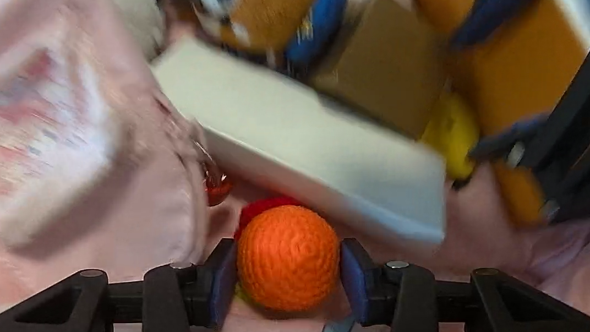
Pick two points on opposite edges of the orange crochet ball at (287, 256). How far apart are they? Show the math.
Real span ≈ 3.6 cm
Endpoints: (286, 310), (288, 205)
Span in the image = √((288 - 286)² + (310 - 205)²) = 105 px
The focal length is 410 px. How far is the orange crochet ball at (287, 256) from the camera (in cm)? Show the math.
Depth = focal length × real span / span in the image = 410 × 3.6 / 105 = 14.1 cm
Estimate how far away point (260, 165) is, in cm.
14.8
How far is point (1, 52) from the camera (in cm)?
10.5
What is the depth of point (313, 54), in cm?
20.2
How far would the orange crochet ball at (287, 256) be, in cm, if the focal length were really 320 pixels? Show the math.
Depth = focal length × real span / span in the image = 320 × 3.6 / 105 = 11.0 cm
